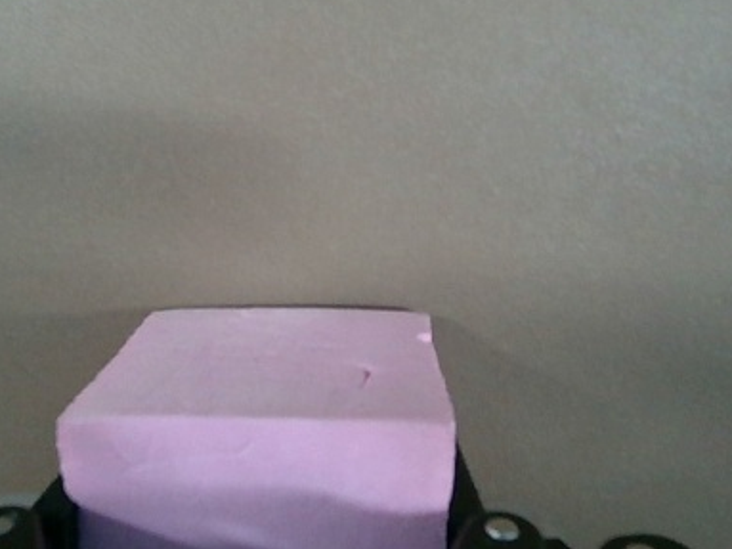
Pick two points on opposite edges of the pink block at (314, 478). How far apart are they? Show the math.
Actual size ≈ 6.1 cm
Endpoints: (64, 478), (452, 478)
Size in the image = 452 - 64 = 388 px
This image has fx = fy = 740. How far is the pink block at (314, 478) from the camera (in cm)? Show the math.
Distance from the camera = focal length · actual size / size in the image = 740 · 6.1 / 388 = 11.6 cm
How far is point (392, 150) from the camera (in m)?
0.17
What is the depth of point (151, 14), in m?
0.17
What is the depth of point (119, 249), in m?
0.17
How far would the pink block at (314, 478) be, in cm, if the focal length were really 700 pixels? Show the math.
Distance from the camera = focal length · actual size / size in the image = 700 · 6.1 / 388 = 11.0 cm
